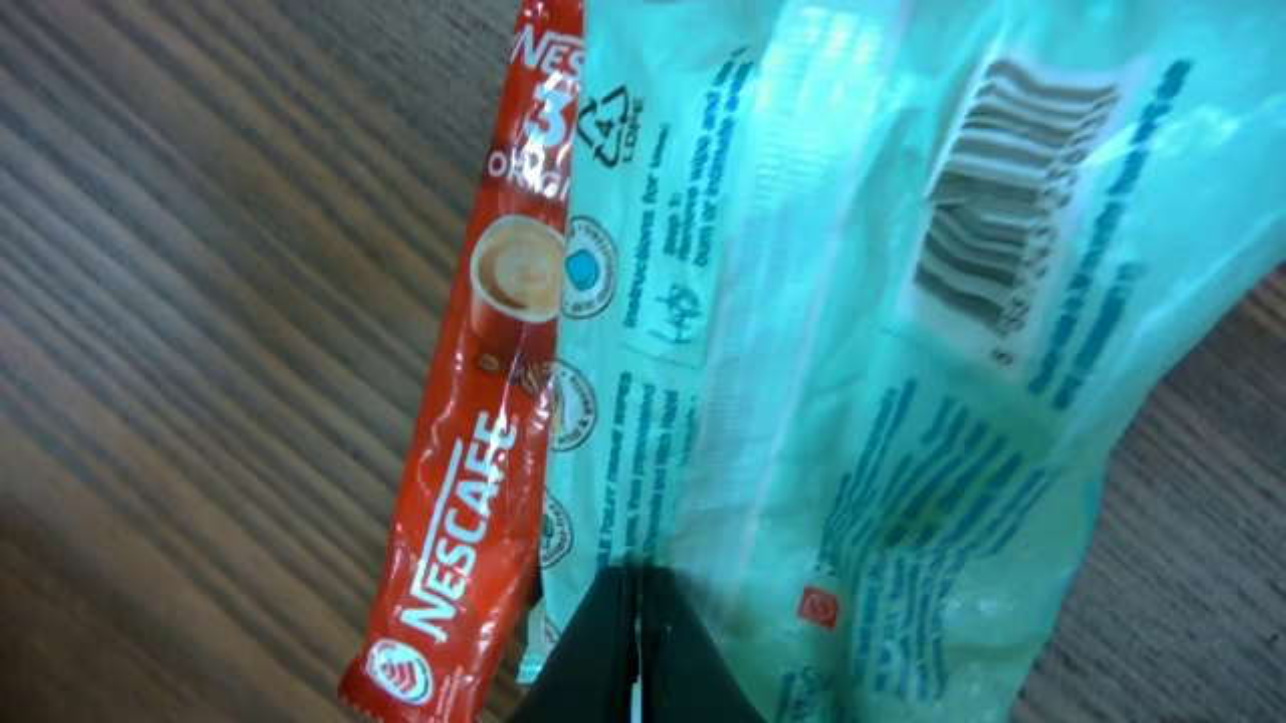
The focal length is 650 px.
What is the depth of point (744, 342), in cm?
8.6
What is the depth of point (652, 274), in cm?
8.5
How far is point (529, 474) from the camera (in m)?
0.11
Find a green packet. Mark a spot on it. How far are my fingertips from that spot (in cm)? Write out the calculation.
Where the fingertips would meet: pixel (635, 598), depth ≈ 9.5 cm
Green packet: pixel (931, 199), depth ≈ 8.0 cm
Forward = object depth − fingertip depth = 8.0 − 9.5 = -1.5 cm
Right of the fingertips ≈ 3.7 cm
Down from the fingertips ≈ -5.5 cm
Total distance = √(forward² + right² + down²) = √((-1.5)² + 3.7² + (-5.5)²) = 6.8 cm
